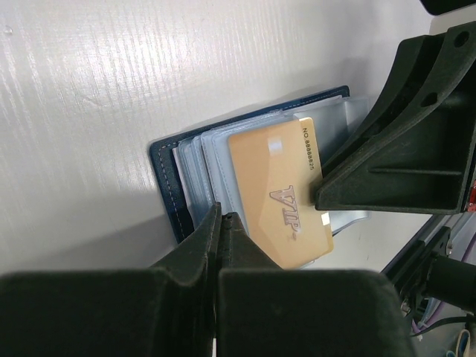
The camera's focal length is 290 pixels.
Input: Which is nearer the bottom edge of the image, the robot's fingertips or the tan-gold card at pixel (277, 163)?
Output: the robot's fingertips
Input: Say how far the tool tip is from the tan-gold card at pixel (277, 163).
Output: roughly 4.2 cm
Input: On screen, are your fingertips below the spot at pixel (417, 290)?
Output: no
